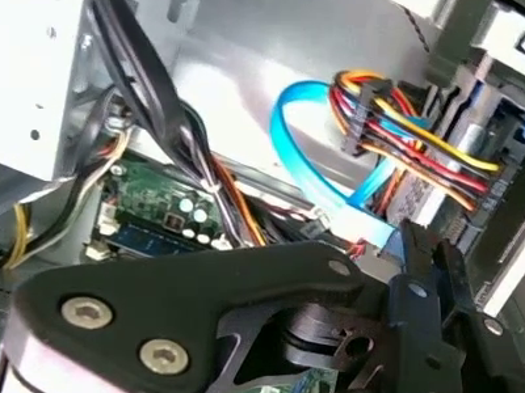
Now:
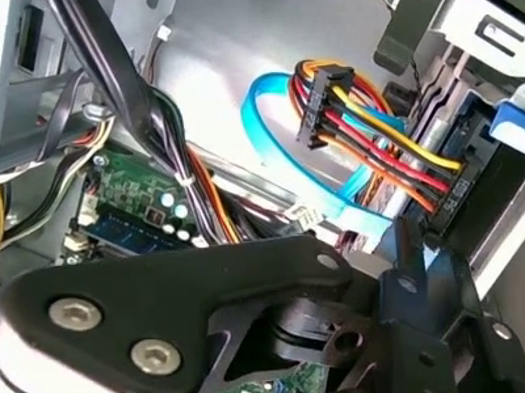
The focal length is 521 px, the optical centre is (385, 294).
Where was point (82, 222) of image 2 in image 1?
[104, 231]
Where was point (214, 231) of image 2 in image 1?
[239, 234]
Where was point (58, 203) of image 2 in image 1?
[77, 214]
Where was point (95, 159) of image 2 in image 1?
[112, 169]
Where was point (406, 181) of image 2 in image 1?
[445, 182]
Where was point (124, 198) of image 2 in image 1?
[141, 205]
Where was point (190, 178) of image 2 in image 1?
[217, 185]
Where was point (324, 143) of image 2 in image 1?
[366, 151]
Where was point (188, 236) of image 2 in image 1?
[208, 239]
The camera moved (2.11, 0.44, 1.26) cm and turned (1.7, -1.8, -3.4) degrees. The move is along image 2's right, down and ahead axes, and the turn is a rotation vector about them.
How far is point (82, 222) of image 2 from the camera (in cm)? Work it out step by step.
Same point in image 1: (104, 231)
Lens distortion: small
Corrected for the turn = (104, 231) rotated by (-1.7, 1.8, 3.4) degrees = (129, 232)
Parallax in x = 129 - 82 = 47 px
Pixels from centre = 129 - 385 = -256 px
Depth = (focal length * move right - pixels from centre * move ahead) / parallax = (521 * 2.11 - (-256) * 1.26) / 47 = (1099.31 - (-322.56)) / 47 = 1421.87 / 47 = 30.3 cm
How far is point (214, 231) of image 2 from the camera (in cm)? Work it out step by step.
Same point in image 1: (239, 234)
Lens distortion: small
Corrected for the turn = (239, 234) rotated by (-1.7, 1.8, 3.4) degrees = (260, 242)
Parallax in x = 260 - 214 = 46 px
Pixels from centre = 260 - 385 = -125 px
Depth = (focal length * move right - pixels from centre * move ahead) / parallax = (521 * 2.11 - (-125) * 1.26) / 46 = (1099.31 - (-157.5)) / 46 = 1256.81 / 46 = 27.3 cm
